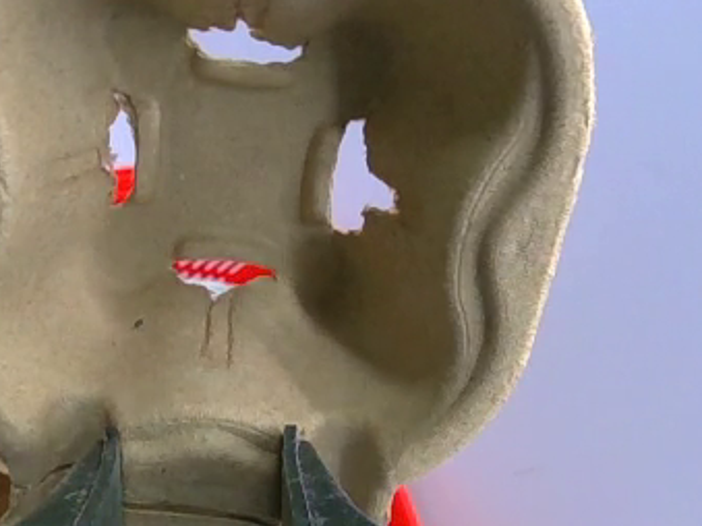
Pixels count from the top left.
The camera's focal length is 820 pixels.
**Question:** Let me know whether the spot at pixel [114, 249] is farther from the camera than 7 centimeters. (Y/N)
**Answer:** Y

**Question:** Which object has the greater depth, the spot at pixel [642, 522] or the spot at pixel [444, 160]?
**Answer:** the spot at pixel [642, 522]

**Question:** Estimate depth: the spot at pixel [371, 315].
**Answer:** 16 centimeters

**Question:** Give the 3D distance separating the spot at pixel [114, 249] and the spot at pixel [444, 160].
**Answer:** 7 centimeters

